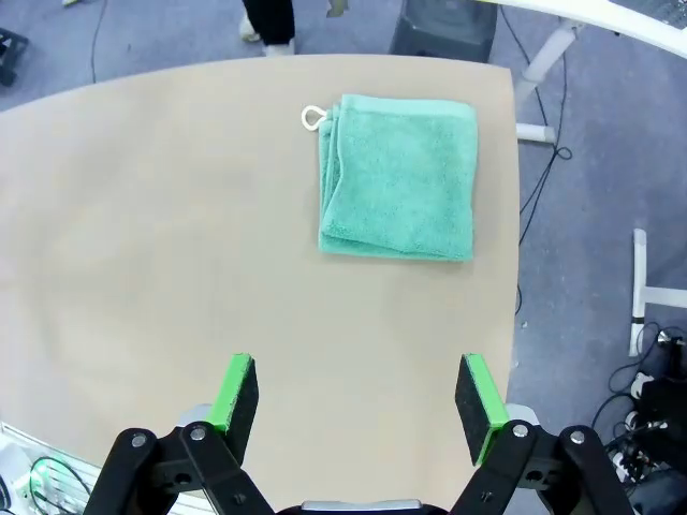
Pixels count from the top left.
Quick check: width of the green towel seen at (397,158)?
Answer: 17 centimetres
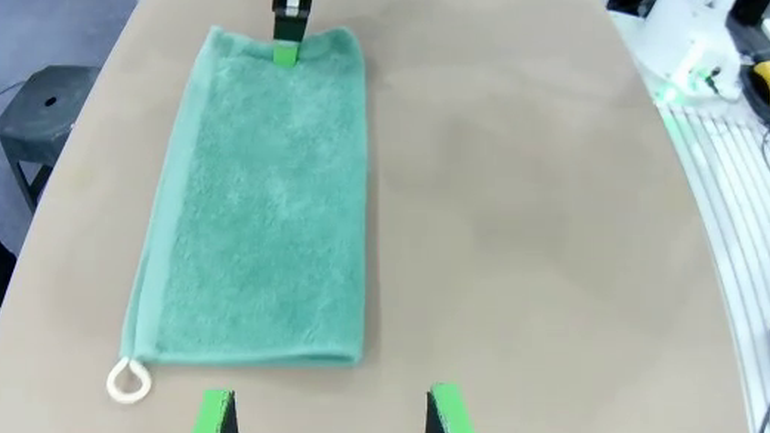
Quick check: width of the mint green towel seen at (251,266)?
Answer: 17 centimetres
